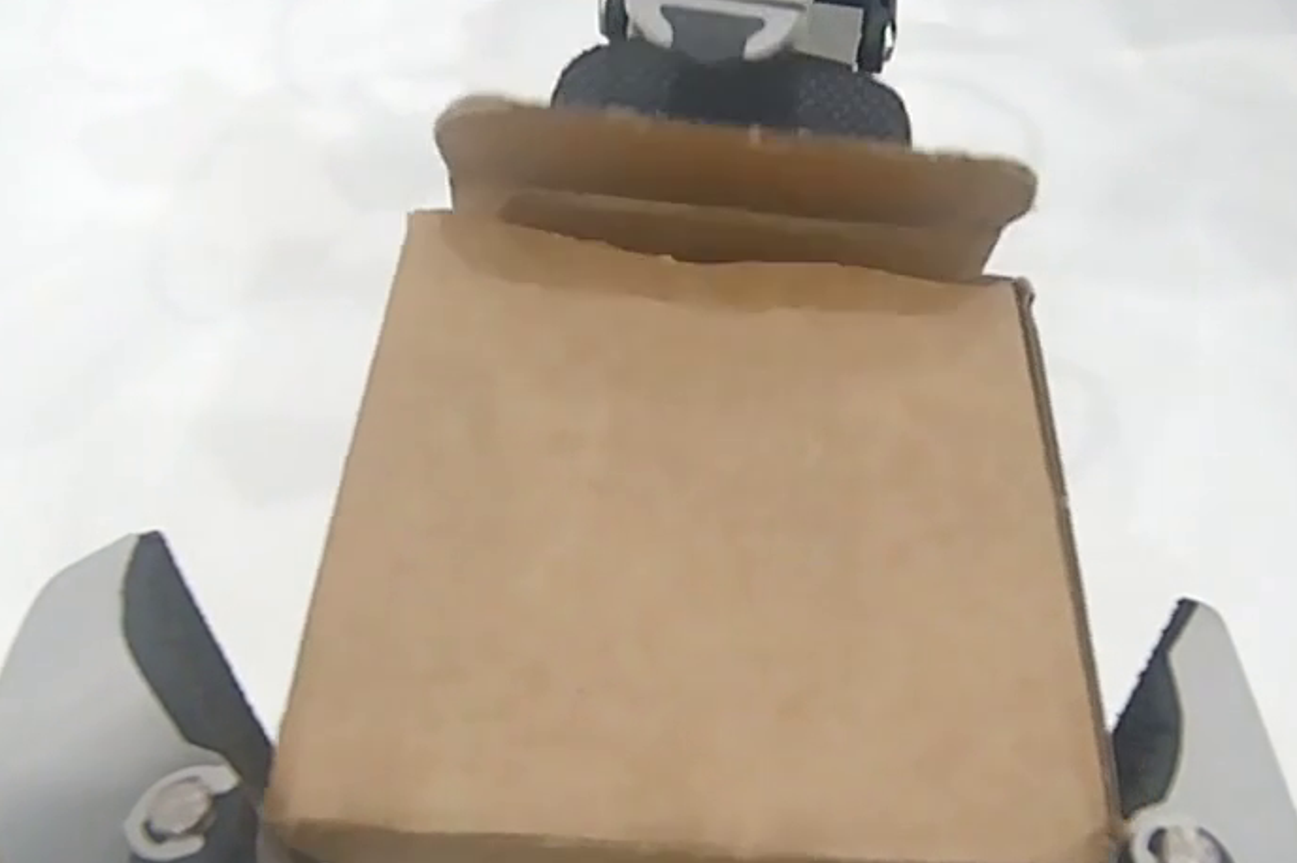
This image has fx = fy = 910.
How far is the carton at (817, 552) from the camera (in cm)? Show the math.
True size ≈ 8.1 cm
Endpoints: (341, 499), (1077, 582)
Apparent size = √((1077 - 341)² + (582 - 499)²) = 741 px
Distance = focal length · true size / apparent size = 910 · 8.1 / 741 = 9.9 cm
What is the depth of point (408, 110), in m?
0.26
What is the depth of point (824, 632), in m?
0.09
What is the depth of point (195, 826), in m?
0.08
